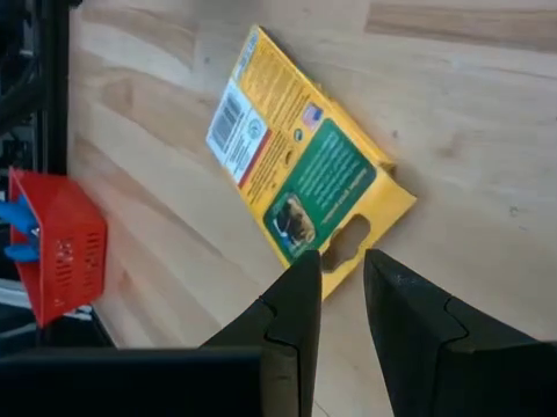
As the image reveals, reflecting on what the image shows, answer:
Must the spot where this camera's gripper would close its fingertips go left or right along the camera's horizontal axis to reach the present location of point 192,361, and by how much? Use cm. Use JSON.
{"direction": "left", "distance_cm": 2.8}

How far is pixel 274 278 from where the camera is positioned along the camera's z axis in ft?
0.64

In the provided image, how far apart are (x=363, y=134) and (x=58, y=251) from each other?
322 mm

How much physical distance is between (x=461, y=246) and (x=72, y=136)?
0.46 m

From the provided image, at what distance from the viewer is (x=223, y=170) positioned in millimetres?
224

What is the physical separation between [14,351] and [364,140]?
2.54 metres

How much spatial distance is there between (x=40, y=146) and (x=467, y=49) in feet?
1.67

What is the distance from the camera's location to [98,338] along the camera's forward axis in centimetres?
44.4

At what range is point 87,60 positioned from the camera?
39.3cm

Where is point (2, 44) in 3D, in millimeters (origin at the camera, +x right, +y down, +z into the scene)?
(-113, -68, 164)

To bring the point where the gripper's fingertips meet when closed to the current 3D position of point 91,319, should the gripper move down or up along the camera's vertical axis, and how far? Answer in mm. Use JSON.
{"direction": "down", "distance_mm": 112}

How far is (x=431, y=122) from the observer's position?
124 mm

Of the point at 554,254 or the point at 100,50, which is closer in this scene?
the point at 554,254

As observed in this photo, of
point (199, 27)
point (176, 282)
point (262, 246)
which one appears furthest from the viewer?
point (176, 282)

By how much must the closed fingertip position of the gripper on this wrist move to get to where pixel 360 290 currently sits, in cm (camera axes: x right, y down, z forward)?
(1.3, 1.6, 4.5)

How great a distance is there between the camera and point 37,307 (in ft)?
1.29

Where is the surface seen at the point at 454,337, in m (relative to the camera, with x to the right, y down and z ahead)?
(0.029, 0.021, 0.059)

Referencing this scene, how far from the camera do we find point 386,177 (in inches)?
5.04

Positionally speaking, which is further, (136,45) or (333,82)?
(136,45)

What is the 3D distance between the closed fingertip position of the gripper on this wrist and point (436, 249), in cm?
3.9

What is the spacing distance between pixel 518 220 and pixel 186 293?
22.3 centimetres

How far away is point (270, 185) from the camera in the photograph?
175 millimetres

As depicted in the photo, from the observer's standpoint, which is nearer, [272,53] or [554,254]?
[554,254]

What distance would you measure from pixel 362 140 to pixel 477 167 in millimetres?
41

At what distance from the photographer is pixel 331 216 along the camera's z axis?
14.9cm

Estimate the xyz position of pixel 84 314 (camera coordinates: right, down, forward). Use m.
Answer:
(-0.225, 0.124, 0.460)

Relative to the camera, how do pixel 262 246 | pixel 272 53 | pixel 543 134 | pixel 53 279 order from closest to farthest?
pixel 543 134 < pixel 272 53 < pixel 262 246 < pixel 53 279
